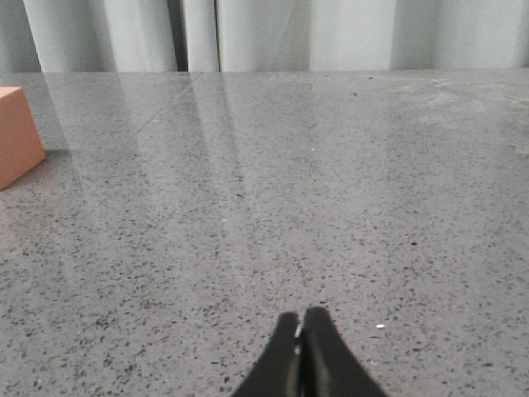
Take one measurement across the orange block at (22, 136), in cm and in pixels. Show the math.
Physical size ≈ 6.5 cm
Endpoints: (22, 89), (22, 174)
Size in the image = 174 - 89 = 85 px
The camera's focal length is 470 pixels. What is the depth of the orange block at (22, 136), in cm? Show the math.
Depth = focal length × physical size / size in the image = 470 × 6.5 / 85 = 35.9 cm
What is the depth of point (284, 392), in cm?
7.8
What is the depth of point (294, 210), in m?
0.309
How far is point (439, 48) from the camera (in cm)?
62.8
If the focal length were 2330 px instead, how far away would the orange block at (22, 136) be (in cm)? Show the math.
Depth = focal length × physical size / size in the image = 2330 × 6.5 / 85 = 178.2 cm
